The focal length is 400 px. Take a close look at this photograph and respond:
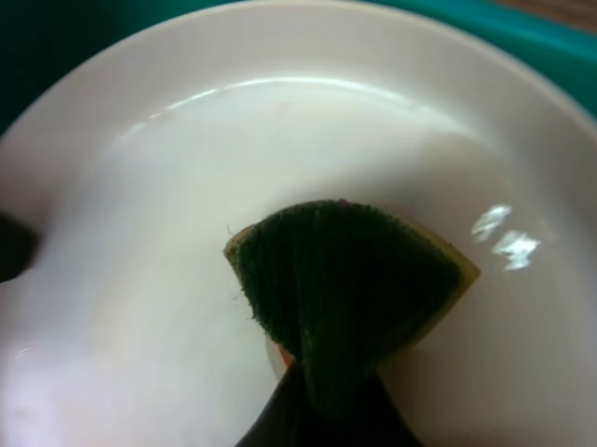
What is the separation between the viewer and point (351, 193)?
0.105 meters

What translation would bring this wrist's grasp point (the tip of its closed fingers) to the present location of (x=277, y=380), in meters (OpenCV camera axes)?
(-0.012, 0.006, 0.009)

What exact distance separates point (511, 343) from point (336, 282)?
0.044 metres

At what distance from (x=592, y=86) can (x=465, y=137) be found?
29 mm

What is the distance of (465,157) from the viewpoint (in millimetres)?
97

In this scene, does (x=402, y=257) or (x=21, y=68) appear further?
(x=21, y=68)

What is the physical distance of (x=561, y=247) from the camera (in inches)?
3.46

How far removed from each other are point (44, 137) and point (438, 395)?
12.6cm

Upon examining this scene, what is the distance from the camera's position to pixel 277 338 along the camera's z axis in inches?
3.45

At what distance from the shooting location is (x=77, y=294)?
12.3cm

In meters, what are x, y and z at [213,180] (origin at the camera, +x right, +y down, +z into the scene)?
(-0.024, -0.012, 0.115)

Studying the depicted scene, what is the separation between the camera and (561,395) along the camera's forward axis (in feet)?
0.279

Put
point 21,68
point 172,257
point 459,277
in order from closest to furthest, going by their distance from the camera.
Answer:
point 459,277 < point 172,257 < point 21,68

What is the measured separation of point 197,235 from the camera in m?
0.115

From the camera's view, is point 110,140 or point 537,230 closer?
point 537,230

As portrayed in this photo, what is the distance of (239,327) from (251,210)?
31mm

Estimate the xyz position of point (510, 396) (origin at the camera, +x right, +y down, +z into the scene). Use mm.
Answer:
(48, 39, 88)

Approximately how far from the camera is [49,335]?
124 millimetres

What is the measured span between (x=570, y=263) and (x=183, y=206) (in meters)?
0.100

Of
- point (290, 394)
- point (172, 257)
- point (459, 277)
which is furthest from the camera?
point (172, 257)

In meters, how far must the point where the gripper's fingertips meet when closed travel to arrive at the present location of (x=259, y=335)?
0.021

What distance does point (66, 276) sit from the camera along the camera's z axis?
0.123 meters

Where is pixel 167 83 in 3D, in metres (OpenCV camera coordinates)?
(-0.036, -0.039, 0.114)

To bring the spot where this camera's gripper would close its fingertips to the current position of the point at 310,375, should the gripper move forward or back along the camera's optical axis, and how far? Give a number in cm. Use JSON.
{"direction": "back", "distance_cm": 1.9}

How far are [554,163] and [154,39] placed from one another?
0.104 m

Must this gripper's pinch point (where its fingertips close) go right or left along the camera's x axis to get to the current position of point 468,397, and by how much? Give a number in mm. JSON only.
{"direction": "right", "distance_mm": 32}

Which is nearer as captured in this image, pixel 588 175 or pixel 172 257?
pixel 588 175
